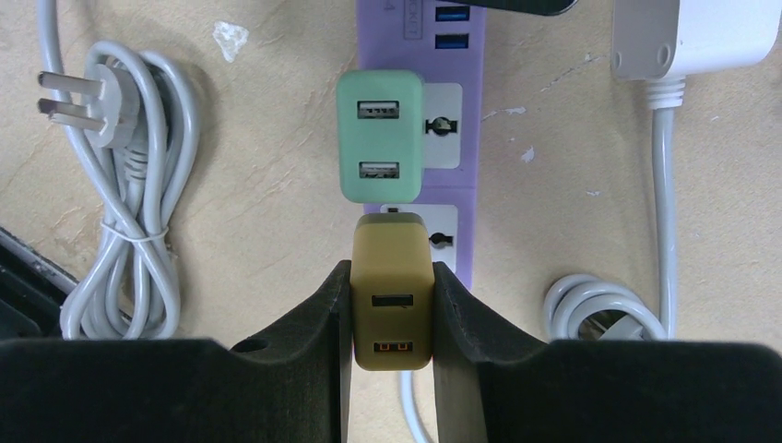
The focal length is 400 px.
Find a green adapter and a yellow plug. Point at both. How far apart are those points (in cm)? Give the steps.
Green adapter: at (378, 94), depth ~ 10.5 cm
Yellow plug: at (392, 272), depth ~ 11.5 cm
Gap across the image ~ 4.8 cm
Depth gap = 11.5 - 10.5 = 1.0 cm
Total distance = sqrt(gap across the image**2 + depth gap**2) = sqrt(4.8**2 + 1.0**2) = 4.9 cm
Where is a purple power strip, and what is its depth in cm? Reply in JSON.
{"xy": [397, 25], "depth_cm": 15.0}
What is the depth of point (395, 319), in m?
0.119
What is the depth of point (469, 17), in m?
0.147
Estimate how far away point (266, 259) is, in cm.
22.5
